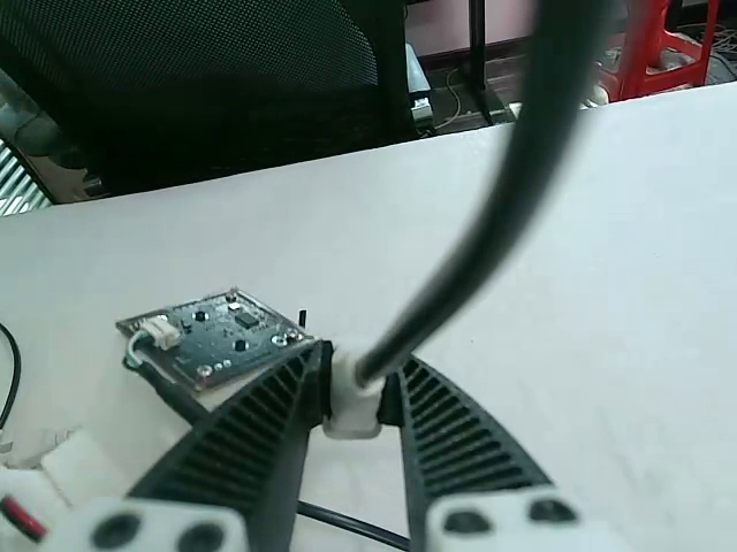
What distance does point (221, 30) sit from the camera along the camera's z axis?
0.550 metres

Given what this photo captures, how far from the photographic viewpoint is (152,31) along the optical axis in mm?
538

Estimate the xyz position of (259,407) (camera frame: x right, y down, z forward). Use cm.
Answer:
(-2.4, 2.6, 10.3)

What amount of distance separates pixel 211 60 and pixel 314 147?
17.1cm

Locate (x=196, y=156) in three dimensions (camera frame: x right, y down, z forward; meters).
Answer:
(-0.239, -0.155, 0.676)

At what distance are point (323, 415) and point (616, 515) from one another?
16.8 centimetres

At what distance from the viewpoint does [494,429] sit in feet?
0.318

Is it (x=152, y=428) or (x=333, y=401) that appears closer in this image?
(x=333, y=401)

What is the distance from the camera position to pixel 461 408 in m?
0.104

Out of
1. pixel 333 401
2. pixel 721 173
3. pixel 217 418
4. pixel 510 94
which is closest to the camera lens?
pixel 217 418

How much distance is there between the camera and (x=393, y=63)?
640mm

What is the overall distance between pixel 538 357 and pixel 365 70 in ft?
1.540

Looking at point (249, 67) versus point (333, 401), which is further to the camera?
point (249, 67)

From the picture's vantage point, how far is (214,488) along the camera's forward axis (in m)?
0.083

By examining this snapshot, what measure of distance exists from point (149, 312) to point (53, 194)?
0.906m

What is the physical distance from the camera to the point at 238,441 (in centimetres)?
9.4

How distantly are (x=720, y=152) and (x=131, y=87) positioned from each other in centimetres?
58.1

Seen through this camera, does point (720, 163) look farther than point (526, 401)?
Yes

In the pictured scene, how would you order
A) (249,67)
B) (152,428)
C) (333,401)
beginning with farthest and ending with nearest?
(249,67), (152,428), (333,401)

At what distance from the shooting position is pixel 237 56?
1.890 ft

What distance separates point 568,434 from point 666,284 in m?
0.119

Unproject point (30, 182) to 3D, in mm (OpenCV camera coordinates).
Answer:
(-716, -193, 1064)

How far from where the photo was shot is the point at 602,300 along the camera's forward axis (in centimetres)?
30.9
